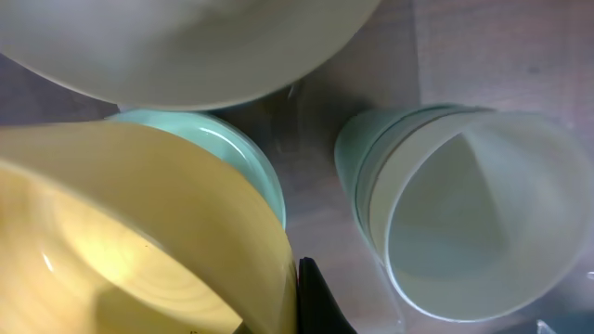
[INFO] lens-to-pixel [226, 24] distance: 7.1 inches
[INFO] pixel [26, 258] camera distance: 4.0 inches
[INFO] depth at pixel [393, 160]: 4.3 inches
